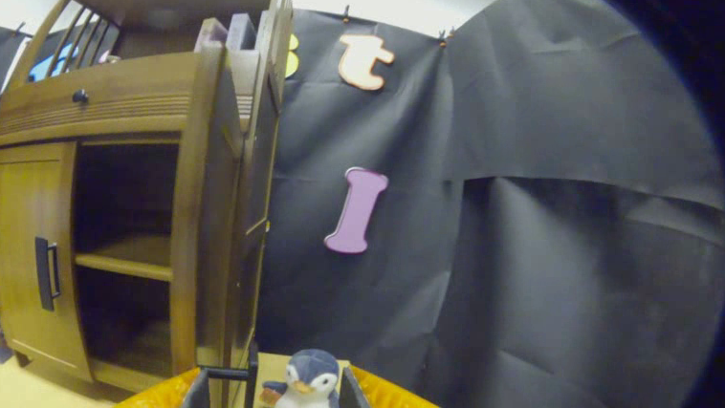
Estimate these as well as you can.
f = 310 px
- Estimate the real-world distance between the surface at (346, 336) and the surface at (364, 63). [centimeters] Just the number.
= 108.9
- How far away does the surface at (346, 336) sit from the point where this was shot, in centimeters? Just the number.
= 98.0
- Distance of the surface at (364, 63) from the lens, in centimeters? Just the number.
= 98.5
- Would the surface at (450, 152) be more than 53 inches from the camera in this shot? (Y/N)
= N
